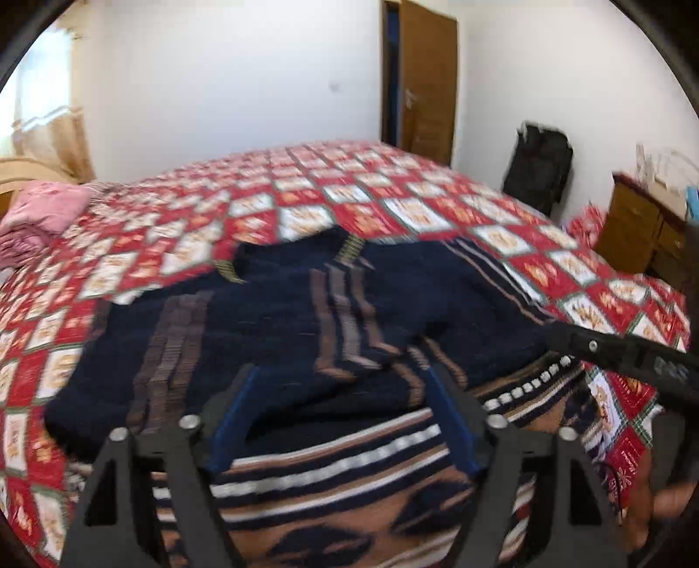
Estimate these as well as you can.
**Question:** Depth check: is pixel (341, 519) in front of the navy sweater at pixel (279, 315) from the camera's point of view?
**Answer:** Yes.

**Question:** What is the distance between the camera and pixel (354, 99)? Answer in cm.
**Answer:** Around 185.8 centimetres.

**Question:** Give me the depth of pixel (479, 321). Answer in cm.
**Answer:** Around 21.5 centimetres.

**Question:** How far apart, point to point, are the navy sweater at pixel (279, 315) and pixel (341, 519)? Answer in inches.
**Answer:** Around 6.3 inches.

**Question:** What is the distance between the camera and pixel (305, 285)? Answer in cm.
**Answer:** Around 24.3 centimetres.

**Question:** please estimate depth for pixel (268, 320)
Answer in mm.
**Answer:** Around 212 millimetres.

